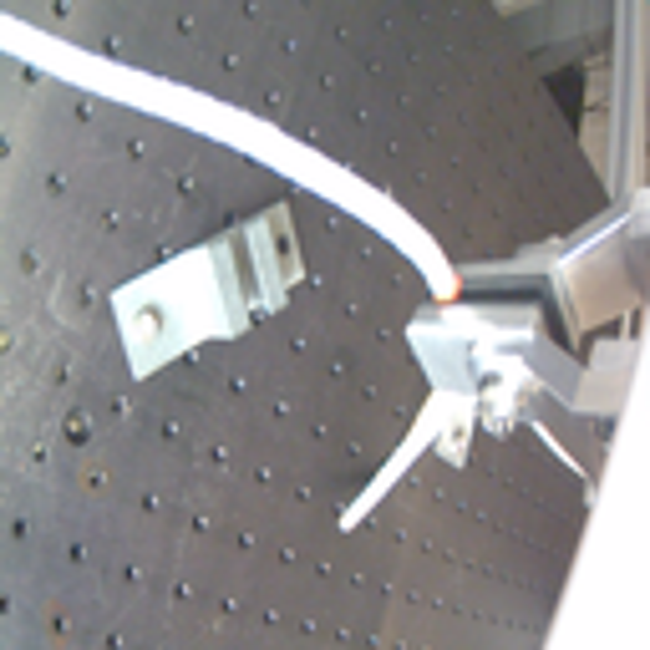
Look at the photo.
Query: Point to any fixture.
Result: x=205, y=281
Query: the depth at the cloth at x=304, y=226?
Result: I can't spot any cloth.
